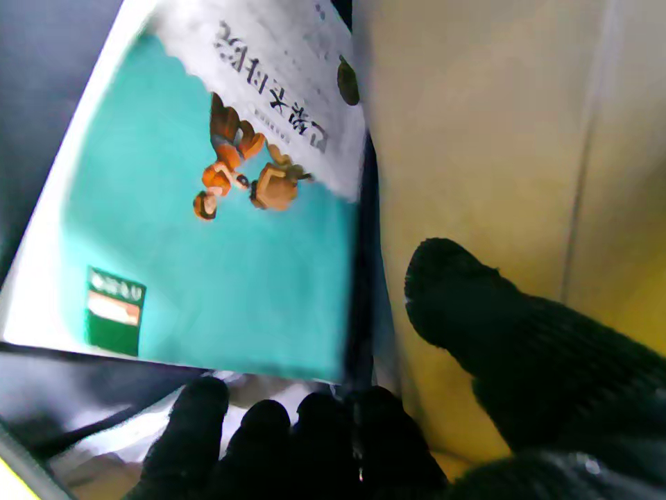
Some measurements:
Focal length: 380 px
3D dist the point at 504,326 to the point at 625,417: 2 cm.
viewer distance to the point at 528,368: 6 cm.
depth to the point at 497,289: 7 cm.
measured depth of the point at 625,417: 5 cm.
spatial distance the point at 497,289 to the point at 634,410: 3 cm.
